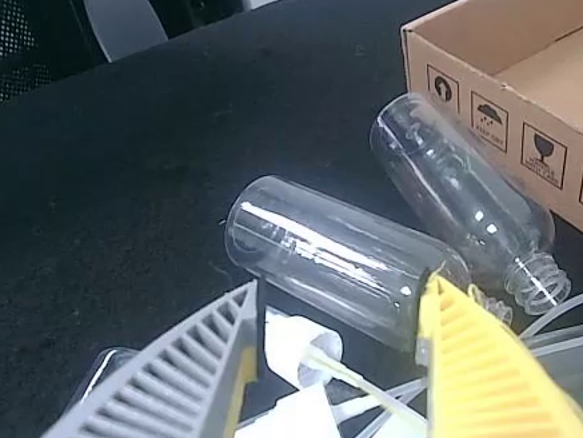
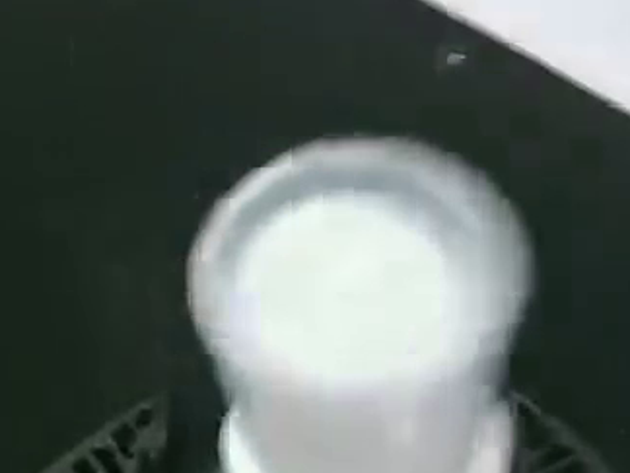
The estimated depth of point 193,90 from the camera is 316 mm.
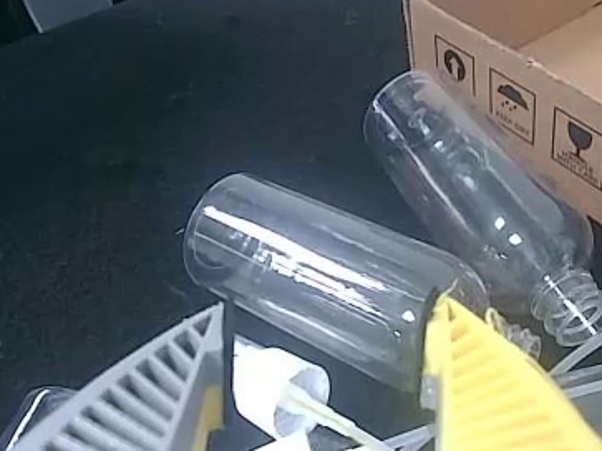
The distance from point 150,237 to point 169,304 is 40 mm.
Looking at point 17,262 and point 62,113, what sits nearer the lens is point 17,262.
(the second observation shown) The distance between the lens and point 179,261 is 252 mm.
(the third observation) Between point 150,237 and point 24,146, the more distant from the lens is point 24,146.
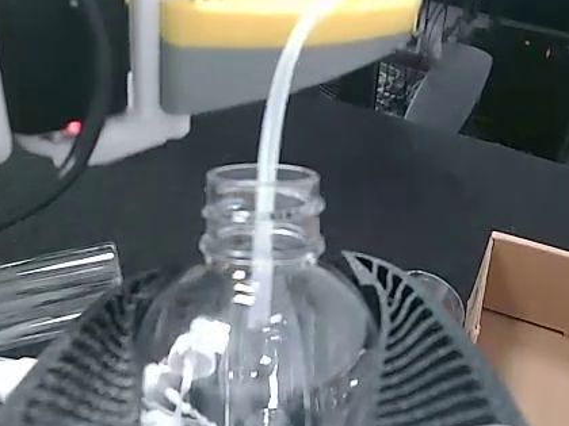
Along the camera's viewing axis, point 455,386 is 93 mm out.
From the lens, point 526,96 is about 1770 mm away.
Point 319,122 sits 542 mm from the camera.
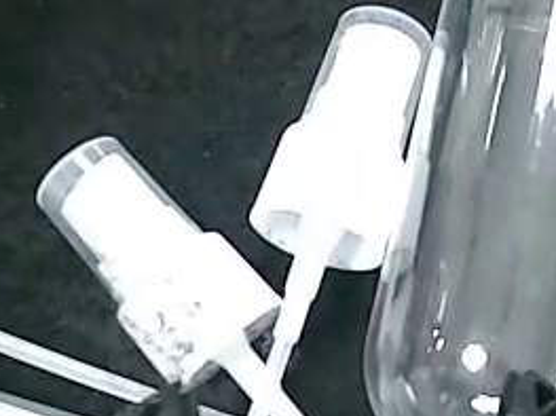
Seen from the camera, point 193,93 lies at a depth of 194 mm.
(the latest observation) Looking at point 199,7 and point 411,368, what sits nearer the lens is point 411,368.
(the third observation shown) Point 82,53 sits 458 mm from the camera.
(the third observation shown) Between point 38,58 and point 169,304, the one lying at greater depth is point 38,58.
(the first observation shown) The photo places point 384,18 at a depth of 457 mm.
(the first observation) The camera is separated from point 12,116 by 458 mm.
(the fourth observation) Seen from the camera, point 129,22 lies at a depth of 116 mm.
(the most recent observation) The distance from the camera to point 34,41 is 196 mm.
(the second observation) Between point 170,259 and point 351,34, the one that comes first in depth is point 170,259.
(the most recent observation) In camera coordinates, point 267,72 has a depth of 195 mm.
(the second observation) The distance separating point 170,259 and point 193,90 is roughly 87 mm.
